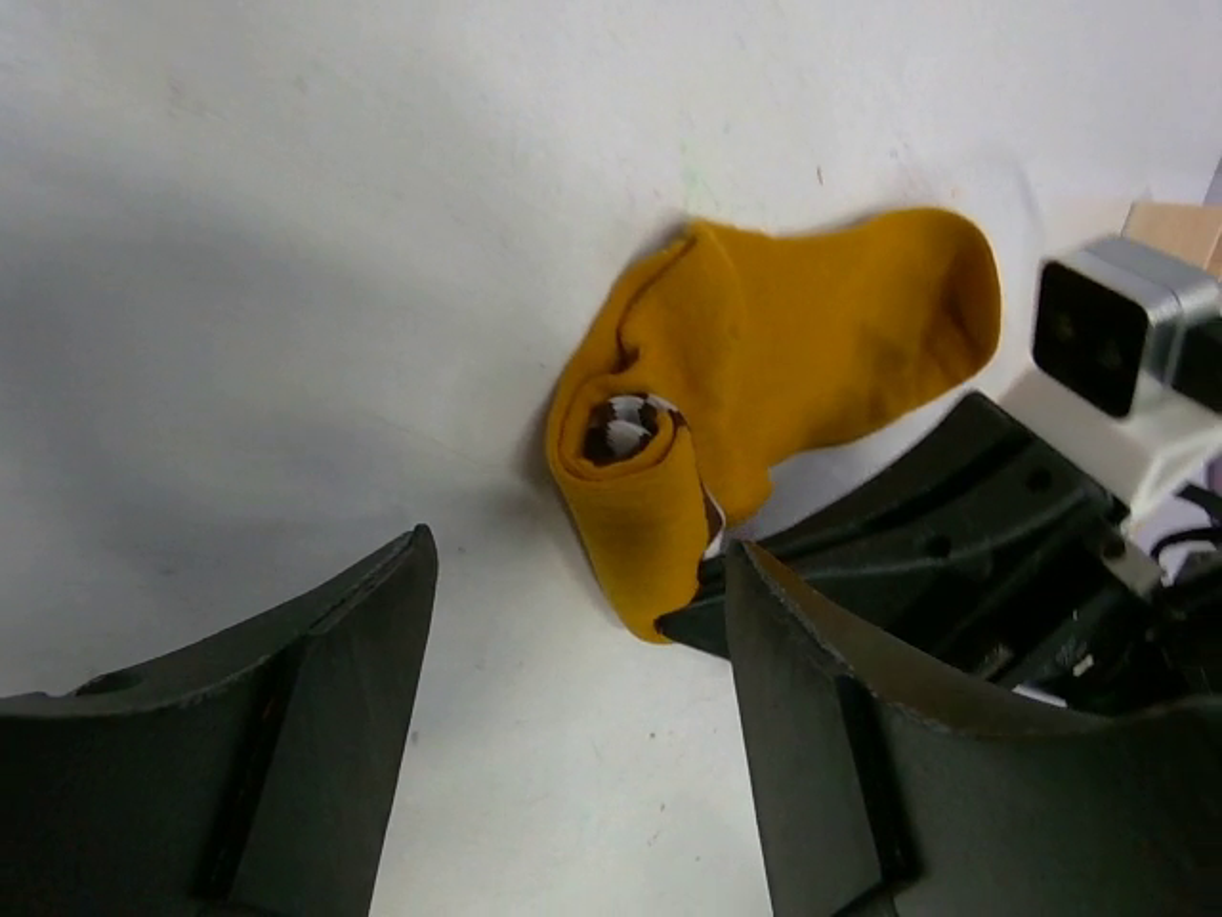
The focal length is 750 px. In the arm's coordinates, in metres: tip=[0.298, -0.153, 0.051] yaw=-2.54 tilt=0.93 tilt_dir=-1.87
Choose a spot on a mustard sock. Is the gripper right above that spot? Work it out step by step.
Mustard sock: pixel (739, 352)
Where the gripper would land: (454, 492)
Gap right in the picture ≈ 0.096 m
Gap up in the picture ≈ 0.021 m
Picture right, in the arm's axes = (cos(yaw), sin(yaw)) = (cos(-2.54), sin(-2.54)) = (-0.824, -0.566)
Picture up, in the arm's axes = (-sin(yaw), cos(yaw)) = (0.566, -0.824)
Move = gap right × picture right + gap up × picture up = 0.096 × (-0.824, -0.566) + 0.021 × (0.566, -0.824) = (-0.067, -0.072) m
New position = tip + move = (0.298, -0.153) + (-0.067, -0.072) = (0.231, -0.225) m
Length of the move = √((-0.067)² + (-0.072)²) = 0.098 m
Lined up (within 0.02 m)? 0.098 ≥ 0.02, so no
